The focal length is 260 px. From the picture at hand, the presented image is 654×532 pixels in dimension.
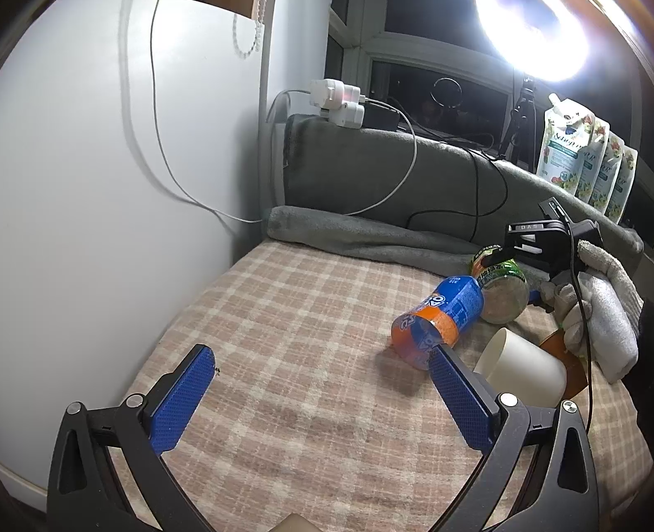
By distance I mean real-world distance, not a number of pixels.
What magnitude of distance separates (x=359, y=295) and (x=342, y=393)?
0.466ft

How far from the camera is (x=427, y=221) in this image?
1.264 feet

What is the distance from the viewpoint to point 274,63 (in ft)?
1.13

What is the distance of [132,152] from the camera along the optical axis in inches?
7.23

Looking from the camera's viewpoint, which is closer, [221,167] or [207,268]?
[221,167]

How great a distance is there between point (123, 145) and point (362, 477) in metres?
0.36

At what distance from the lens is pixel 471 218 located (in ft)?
1.16

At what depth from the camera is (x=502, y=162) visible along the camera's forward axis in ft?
1.01

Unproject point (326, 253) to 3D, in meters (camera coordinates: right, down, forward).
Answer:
(-0.001, -0.020, 0.401)

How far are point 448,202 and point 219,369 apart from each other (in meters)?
0.38

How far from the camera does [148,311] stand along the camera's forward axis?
0.839 ft

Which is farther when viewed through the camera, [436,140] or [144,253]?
[436,140]

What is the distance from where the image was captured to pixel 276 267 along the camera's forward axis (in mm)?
358

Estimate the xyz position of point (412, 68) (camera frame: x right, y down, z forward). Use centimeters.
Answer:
(37.3, -85.3, 80.7)

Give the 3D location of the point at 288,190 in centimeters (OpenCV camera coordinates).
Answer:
(-6.9, -13.4, 43.6)

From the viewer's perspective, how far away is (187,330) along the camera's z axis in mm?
248

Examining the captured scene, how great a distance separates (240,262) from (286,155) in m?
0.19

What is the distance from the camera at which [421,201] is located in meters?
0.37

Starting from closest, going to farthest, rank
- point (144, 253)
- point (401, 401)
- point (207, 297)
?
1. point (401, 401)
2. point (144, 253)
3. point (207, 297)

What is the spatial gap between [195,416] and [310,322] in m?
0.16

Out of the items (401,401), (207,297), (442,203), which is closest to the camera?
(401,401)

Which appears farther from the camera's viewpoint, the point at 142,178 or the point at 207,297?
the point at 207,297

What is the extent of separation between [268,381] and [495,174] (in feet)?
1.33
